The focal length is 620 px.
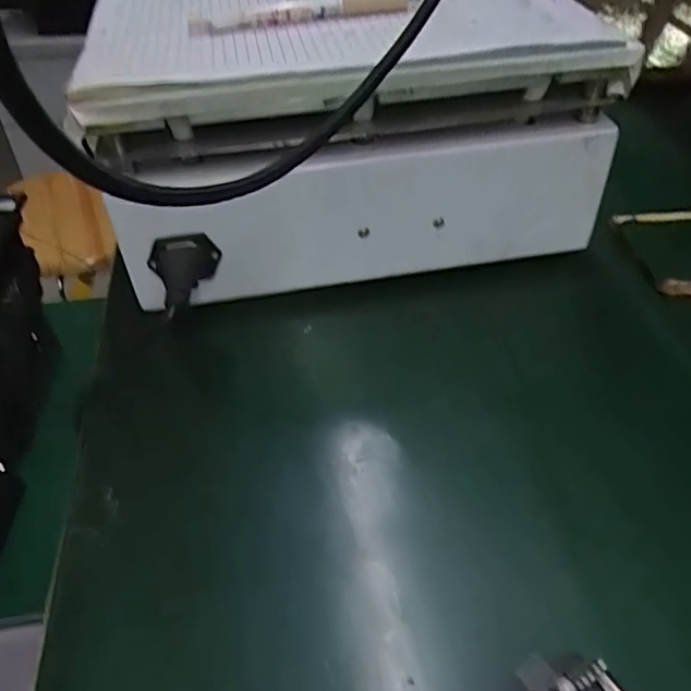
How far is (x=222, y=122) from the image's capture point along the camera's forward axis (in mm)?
330

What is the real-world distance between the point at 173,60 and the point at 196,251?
107 mm

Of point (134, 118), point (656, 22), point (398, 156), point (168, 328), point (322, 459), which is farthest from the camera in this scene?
point (656, 22)

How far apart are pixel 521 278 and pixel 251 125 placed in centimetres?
20.7

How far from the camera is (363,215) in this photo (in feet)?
1.22

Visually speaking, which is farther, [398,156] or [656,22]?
[656,22]

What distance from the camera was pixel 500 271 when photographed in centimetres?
42.3

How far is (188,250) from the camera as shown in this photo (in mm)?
366

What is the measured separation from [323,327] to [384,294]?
0.05 meters

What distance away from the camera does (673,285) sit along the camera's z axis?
1.318 feet

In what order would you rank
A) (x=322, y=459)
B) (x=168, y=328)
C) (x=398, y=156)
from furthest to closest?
(x=322, y=459), (x=168, y=328), (x=398, y=156)

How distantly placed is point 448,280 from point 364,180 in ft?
0.33

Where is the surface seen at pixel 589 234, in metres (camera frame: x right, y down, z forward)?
(0.163, -0.074, 0.417)

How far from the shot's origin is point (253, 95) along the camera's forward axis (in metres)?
0.32

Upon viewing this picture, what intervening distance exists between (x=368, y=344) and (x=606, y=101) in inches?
7.95

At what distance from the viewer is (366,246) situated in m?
0.39

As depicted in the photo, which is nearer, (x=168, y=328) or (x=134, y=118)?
(x=134, y=118)

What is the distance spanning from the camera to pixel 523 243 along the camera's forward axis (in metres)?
0.41

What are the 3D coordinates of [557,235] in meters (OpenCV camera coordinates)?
(0.140, -0.072, 0.413)

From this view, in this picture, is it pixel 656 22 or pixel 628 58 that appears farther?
pixel 656 22

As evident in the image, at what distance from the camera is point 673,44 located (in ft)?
4.74

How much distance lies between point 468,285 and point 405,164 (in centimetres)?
10.3

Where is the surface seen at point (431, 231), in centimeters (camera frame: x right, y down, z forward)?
(5.4, -7.2, 39.2)
